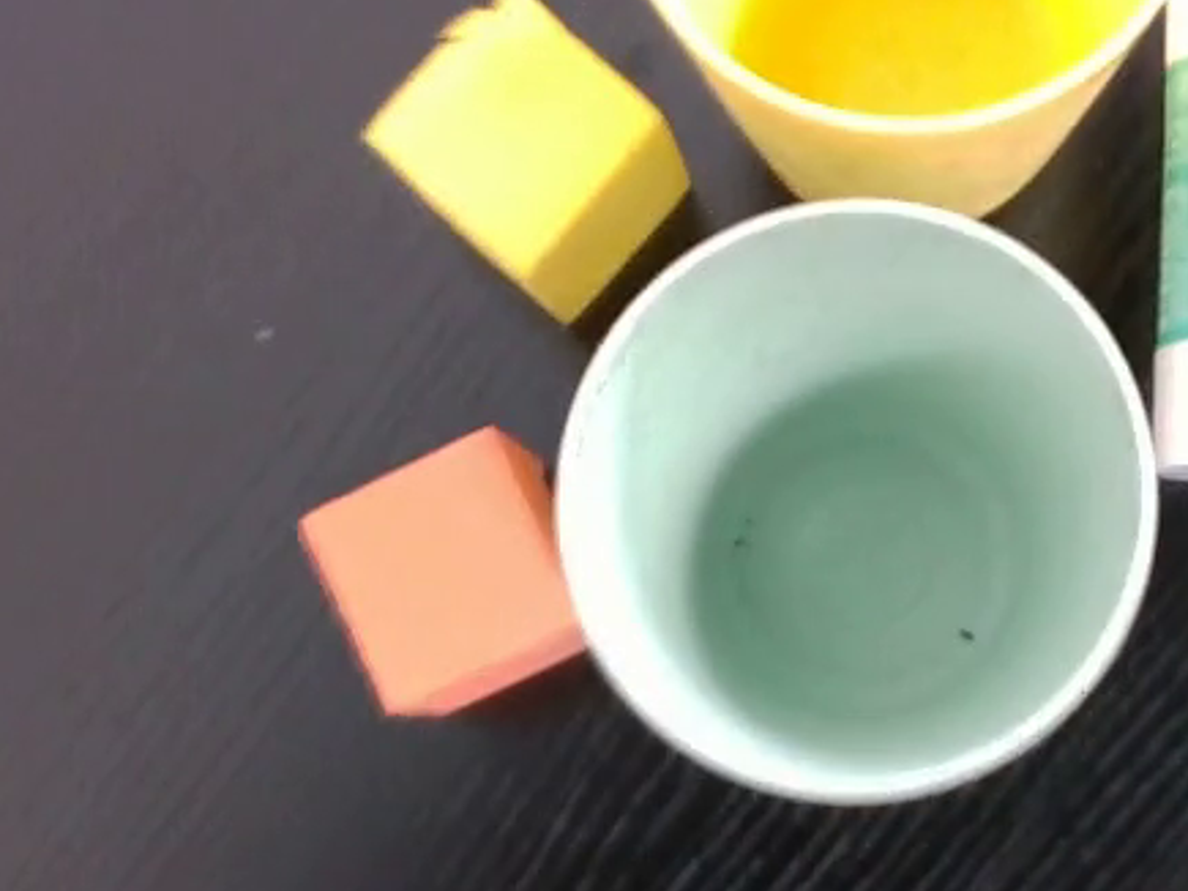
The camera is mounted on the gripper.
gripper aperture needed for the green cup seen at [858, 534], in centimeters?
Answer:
7.2 centimeters
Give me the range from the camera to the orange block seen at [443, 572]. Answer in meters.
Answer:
0.271 meters
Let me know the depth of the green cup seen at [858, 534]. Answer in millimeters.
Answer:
283 millimeters
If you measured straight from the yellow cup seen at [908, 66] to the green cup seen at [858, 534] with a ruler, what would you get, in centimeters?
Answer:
8.6 centimeters
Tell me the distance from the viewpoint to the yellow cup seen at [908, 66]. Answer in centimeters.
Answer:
29.7 centimeters
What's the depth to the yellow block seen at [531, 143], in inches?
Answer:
10.7 inches
